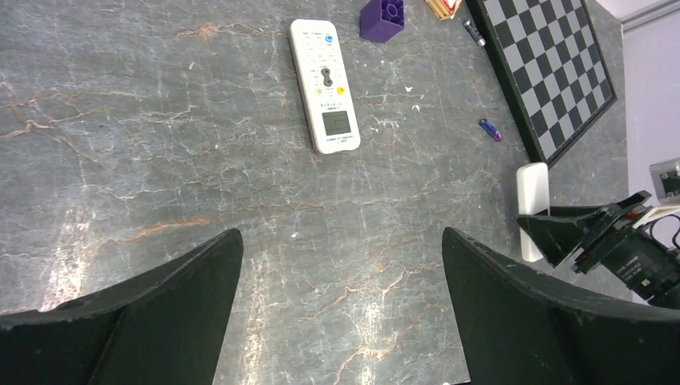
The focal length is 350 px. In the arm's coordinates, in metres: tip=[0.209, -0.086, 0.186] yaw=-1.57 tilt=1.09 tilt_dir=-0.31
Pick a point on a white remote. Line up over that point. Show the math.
White remote: at (321, 76)
Spot straight below the gripper: (240, 236)
Error right in the picture ≈ 0.067 m
Error up in the picture ≈ 0.153 m
Picture right, in the arm's axes = (cos(yaw), sin(yaw)) = (cos(-1.57), sin(-1.57)) = (0.001, -1.000)
Picture up, in the arm's axes = (-sin(yaw), cos(yaw)) = (1.000, 0.001)
Move = error right × picture right + error up × picture up = 0.067 × (0.001, -1.000) + 0.153 × (1.000, 0.001) = (0.153, -0.067) m
Goal = tip + move = (0.209, -0.086) + (0.153, -0.067) = (0.362, -0.153) m
Length of the move = √(0.153² + (-0.067)²) = 0.167 m
Lined up before moving (within 0.02 m)? 0.167 ≥ 0.02, so no
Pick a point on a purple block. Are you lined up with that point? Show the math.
Purple block: at (381, 22)
Spot straight below the gripper: (240, 236)
Error right in the picture ≈ 0.127 m
Error up in the picture ≈ 0.220 m
Picture right, in the arm's axes = (cos(yaw), sin(yaw)) = (cos(-1.57), sin(-1.57)) = (0.001, -1.000)
Picture up, in the arm's axes = (-sin(yaw), cos(yaw)) = (1.000, 0.001)
Move = error right × picture right + error up × picture up = 0.127 × (0.001, -1.000) + 0.220 × (1.000, 0.001) = (0.220, -0.127) m
Goal = tip + move = (0.209, -0.086) + (0.220, -0.127) = (0.429, -0.213) m
Length of the move = √(0.220² + (-0.127)²) = 0.254 m
Lined up (within 0.02 m)? 0.254 ≥ 0.02, so no
